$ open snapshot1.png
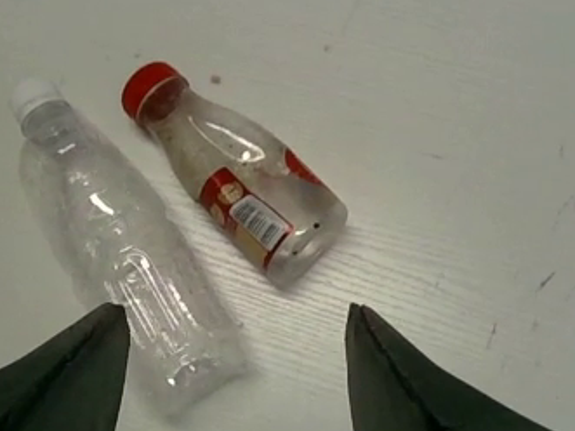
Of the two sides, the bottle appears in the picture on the left.
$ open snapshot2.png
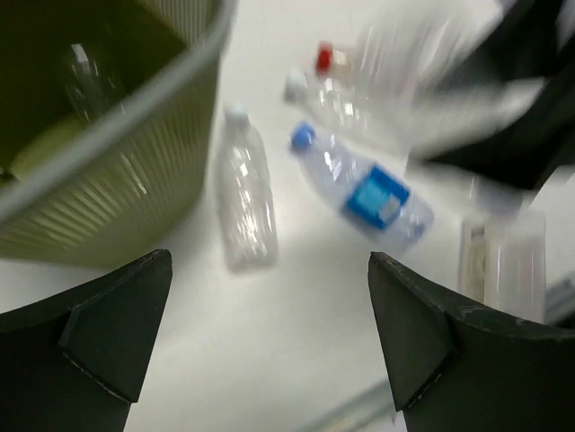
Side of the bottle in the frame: right.
